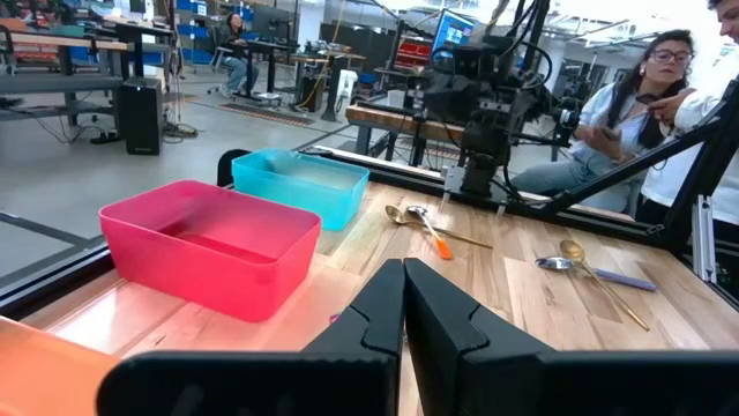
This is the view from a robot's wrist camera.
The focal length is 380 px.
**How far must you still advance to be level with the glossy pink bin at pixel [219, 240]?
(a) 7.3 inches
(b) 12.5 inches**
b

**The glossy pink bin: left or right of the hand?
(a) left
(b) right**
a

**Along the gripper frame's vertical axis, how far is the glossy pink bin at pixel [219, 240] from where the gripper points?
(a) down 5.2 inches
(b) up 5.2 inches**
a

